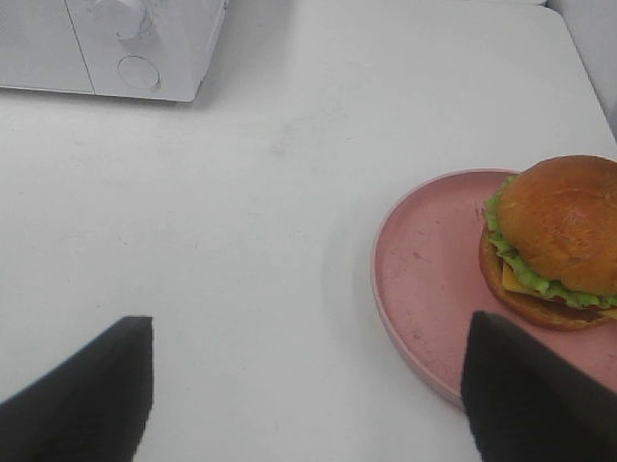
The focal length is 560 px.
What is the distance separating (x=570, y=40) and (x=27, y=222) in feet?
1.893

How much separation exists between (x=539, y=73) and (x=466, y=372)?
0.538m

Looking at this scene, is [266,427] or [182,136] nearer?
[266,427]

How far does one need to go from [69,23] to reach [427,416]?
402mm

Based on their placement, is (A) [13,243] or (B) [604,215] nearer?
(B) [604,215]

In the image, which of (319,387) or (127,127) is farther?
(127,127)

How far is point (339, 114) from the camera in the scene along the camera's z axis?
52.8cm

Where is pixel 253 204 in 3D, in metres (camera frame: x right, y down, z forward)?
(-0.045, -0.022, 0.458)

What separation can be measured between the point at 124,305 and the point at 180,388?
0.253 feet

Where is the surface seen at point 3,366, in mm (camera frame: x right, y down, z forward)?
(-198, 88, 371)

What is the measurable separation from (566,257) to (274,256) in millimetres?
202

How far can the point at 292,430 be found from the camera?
0.350m

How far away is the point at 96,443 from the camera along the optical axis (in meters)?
0.091

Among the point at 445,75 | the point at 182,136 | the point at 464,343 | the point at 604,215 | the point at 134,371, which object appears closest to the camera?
the point at 134,371

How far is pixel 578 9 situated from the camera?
612mm

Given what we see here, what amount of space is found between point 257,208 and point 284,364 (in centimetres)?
13.6

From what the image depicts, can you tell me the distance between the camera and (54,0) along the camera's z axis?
0.436 metres

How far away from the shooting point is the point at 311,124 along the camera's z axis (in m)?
0.519

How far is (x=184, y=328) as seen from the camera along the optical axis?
1.276 ft

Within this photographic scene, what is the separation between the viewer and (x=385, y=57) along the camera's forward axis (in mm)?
585

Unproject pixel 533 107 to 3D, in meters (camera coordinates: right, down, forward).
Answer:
(0.220, -0.121, 0.544)

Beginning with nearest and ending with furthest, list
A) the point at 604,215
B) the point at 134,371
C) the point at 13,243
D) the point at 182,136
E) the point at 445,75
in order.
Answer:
the point at 134,371 < the point at 604,215 < the point at 13,243 < the point at 182,136 < the point at 445,75

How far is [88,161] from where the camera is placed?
0.482 metres
